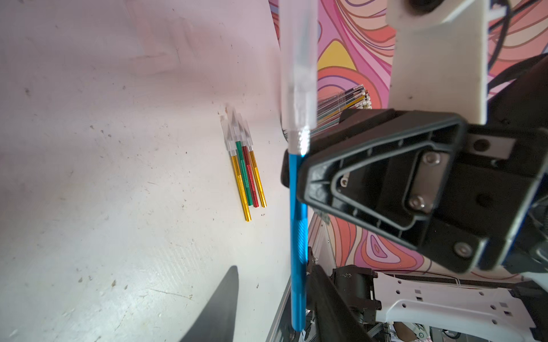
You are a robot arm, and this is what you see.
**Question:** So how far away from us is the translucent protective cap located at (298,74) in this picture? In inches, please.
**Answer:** 2.2 in

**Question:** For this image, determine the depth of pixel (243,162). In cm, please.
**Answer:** 29.0 cm

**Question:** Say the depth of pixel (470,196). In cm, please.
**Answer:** 9.2 cm

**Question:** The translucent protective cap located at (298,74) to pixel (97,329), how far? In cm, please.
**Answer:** 19.3 cm

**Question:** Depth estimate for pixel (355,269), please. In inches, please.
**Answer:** 14.2 in

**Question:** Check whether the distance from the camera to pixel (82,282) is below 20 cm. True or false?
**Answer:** True

